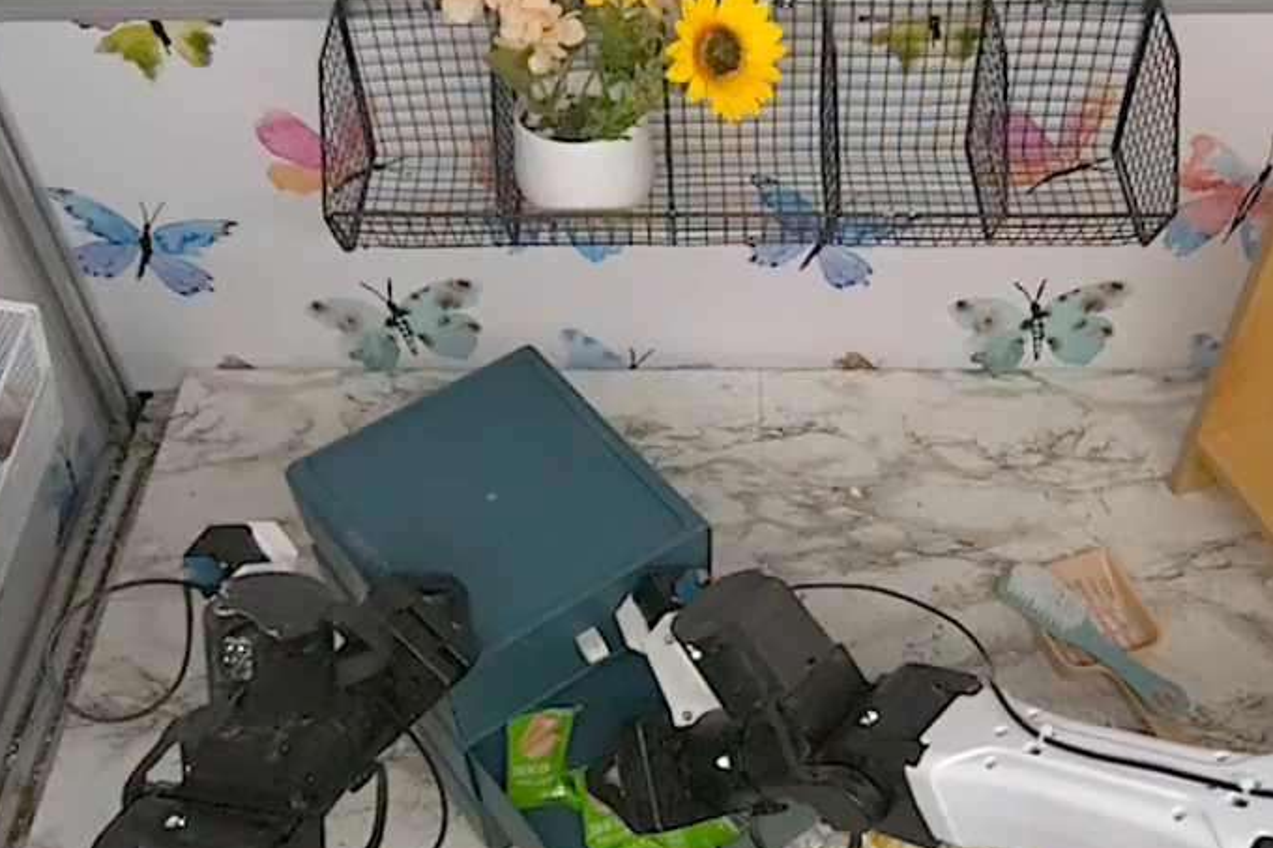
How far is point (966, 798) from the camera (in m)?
0.63
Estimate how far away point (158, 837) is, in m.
0.59
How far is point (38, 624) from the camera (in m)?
1.14
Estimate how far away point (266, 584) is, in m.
0.65
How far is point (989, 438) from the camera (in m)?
1.20
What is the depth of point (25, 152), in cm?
106.7
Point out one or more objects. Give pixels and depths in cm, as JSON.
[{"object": "white pot with flowers", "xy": [609, 167], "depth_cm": 94.2}]
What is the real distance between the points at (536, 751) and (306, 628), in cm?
30.4
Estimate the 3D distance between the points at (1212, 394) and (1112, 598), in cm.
17.3
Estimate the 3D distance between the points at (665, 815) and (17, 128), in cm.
72.6
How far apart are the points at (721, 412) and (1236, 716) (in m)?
0.48
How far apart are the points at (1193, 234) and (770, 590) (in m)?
0.64
